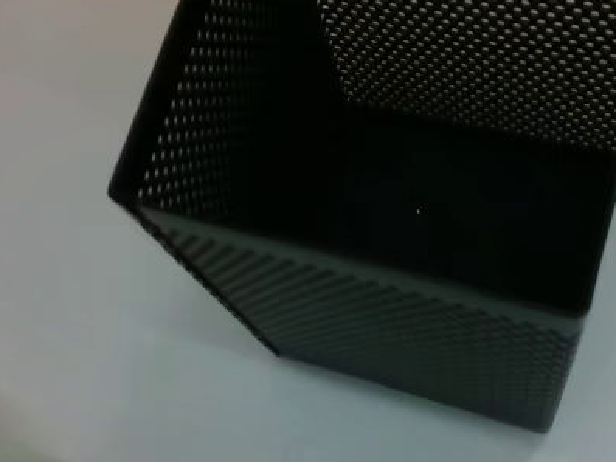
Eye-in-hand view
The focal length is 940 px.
Q1. How far is the point at [460, 13] from me, looking through this camera, in centimetres?
A1. I'd say 20.2 centimeters.

Q2. How far is the point at [387, 203] from me, looking through this camera, in centimetres?
A2. I'd say 25.0 centimeters.

Q3. How far is the point at [525, 2] from me, looking through this camera, in centimetres?
A3. I'd say 19.3 centimeters.

Q4. How far is the point at [382, 202] from me, looking through this camera, in centimetres?
A4. I'd say 25.0 centimeters.

Q5. How far is the point at [598, 126] from me, looking through this camera, in centimetres?
A5. I'd say 22.7 centimeters.

Q6. How far is the point at [233, 411] from me, looking through this camera, in centimetres?
A6. I'd say 24.0 centimeters.

Q7. depth of the point at [612, 324]
Answer in centimetres.
A7. That's 23.0 centimeters.

Q8. Estimate how far the point at [233, 411] lies from the point at [460, 13] in the physical scene. Answer in centimetres.
A8. 11.2 centimeters or so.

